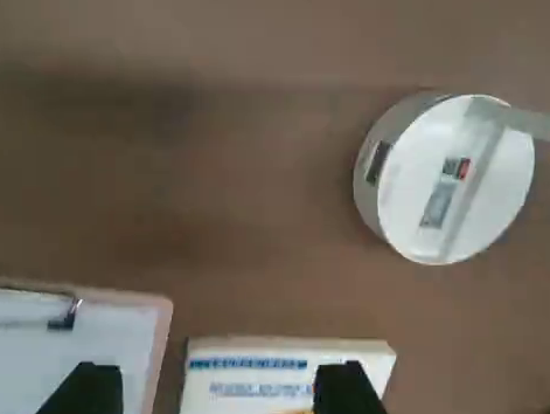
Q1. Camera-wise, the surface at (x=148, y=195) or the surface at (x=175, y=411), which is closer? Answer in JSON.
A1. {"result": "surface at (x=148, y=195)"}

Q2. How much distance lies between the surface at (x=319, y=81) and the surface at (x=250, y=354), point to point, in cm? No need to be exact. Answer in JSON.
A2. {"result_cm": 20}

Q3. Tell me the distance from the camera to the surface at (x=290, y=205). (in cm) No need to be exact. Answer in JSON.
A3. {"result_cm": 32}

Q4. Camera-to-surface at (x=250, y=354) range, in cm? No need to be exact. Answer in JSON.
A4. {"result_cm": 33}

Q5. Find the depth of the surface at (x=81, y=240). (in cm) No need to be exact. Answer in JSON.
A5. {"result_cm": 28}

